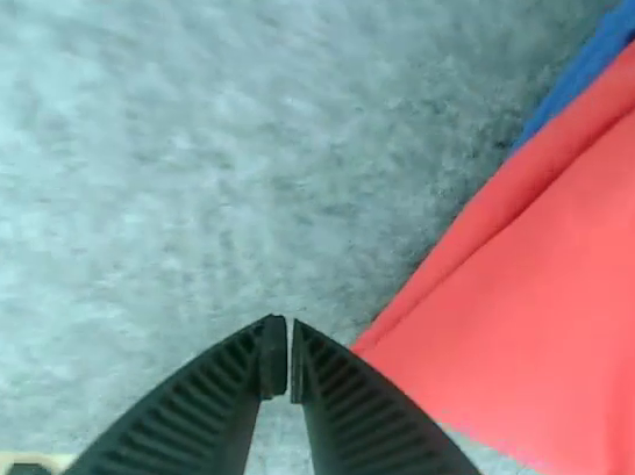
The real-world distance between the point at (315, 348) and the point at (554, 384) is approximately 9.8 cm.
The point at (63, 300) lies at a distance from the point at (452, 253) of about 14.4 cm.
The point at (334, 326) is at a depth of 19.8 cm.
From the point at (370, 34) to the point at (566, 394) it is 13.3 cm.
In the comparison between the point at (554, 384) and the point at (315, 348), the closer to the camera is the point at (315, 348).
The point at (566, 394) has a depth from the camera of 17.8 cm.
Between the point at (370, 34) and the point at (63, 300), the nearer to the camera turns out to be the point at (370, 34).
